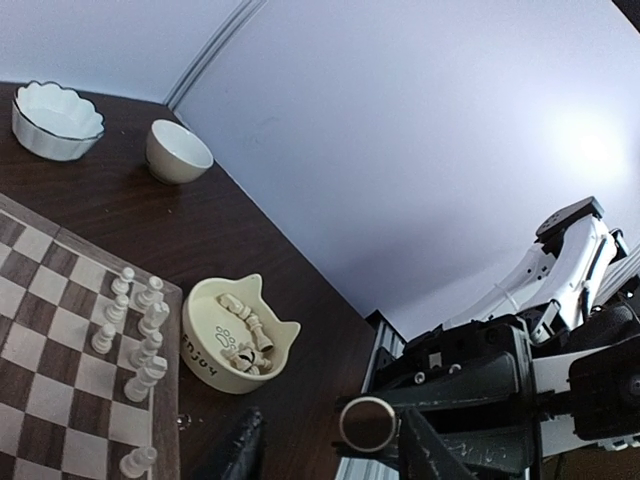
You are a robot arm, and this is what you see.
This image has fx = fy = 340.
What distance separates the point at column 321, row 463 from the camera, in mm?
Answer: 320 mm.
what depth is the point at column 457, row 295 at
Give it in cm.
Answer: The point at column 457, row 295 sits about 67.7 cm away.
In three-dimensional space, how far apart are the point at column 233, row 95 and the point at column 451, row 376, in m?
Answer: Just about 0.765 m.
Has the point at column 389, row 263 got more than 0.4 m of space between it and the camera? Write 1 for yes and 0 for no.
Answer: 1
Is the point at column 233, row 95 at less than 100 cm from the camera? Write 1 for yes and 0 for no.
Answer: 1
